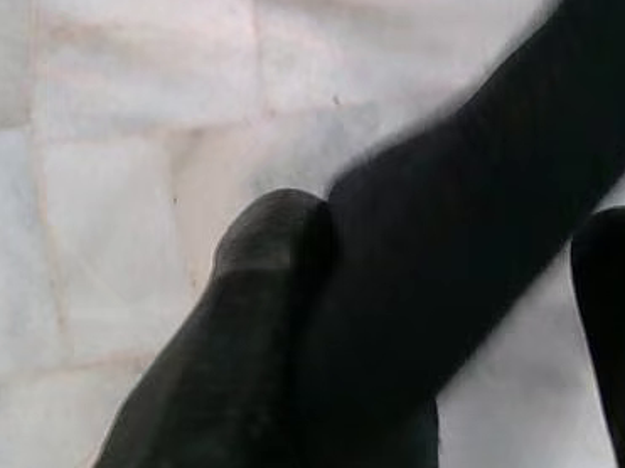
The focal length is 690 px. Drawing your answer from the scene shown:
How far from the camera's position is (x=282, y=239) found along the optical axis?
0.255 ft

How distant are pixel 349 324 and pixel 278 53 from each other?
2.663 ft

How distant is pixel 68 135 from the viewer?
0.840 metres

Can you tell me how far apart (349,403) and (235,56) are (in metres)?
0.822

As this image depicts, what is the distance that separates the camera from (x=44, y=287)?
0.797 meters

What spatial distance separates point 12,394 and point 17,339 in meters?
0.057

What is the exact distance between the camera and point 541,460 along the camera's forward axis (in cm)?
69.3

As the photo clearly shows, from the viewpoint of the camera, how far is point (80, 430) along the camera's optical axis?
756 millimetres

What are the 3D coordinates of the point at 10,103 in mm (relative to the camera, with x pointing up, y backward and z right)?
(155, -857, -352)

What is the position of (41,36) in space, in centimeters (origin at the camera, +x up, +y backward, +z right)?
(24.2, -87.6, -32.7)

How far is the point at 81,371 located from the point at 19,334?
0.080m

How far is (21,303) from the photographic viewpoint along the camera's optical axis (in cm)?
79.5

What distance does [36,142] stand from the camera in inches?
33.11

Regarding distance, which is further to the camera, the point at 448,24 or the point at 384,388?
the point at 448,24

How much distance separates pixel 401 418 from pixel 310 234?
23 mm

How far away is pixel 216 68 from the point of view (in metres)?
0.847

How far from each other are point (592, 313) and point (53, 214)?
2.629ft

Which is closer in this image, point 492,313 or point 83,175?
point 492,313

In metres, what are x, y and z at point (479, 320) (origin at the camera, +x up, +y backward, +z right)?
(-0.009, -0.068, 0.017)

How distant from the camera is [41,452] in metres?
0.754

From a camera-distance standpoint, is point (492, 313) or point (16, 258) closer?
point (492, 313)
